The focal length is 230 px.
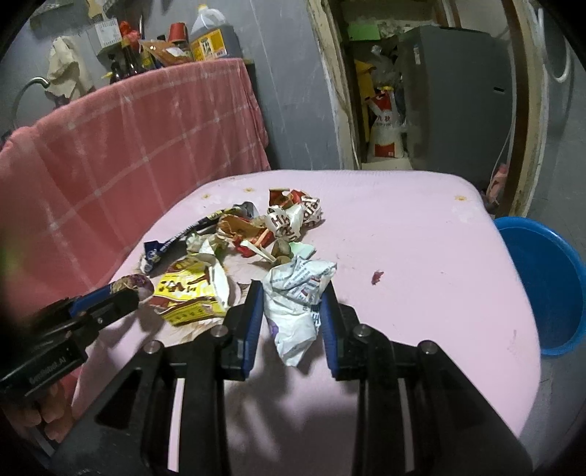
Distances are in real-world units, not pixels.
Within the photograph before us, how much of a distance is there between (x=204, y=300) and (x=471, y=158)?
1.20 m

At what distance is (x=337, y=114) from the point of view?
0.60 metres

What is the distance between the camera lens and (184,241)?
0.22m

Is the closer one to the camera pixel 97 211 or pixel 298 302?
pixel 298 302

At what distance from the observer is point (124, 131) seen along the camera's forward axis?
0.25 metres

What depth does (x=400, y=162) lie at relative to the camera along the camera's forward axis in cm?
134.2

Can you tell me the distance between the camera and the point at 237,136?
1.676ft

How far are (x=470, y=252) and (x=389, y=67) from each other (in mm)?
1562

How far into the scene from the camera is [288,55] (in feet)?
1.64

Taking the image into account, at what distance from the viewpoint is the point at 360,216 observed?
219 millimetres

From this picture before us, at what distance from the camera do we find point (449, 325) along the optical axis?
107 millimetres

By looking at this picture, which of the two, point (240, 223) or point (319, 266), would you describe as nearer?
point (319, 266)

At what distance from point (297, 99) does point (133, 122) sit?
48.5 centimetres

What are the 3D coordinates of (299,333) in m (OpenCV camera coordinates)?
(0.005, 0.048, 0.100)

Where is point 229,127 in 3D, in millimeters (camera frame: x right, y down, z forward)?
(-141, -249, 477)

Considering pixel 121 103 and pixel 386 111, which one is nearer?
pixel 121 103

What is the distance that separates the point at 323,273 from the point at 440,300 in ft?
0.30

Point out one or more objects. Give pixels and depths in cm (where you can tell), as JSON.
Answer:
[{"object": "small red scrap", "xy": [377, 276], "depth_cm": 15.5}, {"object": "blue plastic basin", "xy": [542, 278]}, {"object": "pink checked cloth", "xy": [128, 147], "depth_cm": 26.2}, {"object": "crumpled white printed wrapper", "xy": [297, 300], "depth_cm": 11.0}]
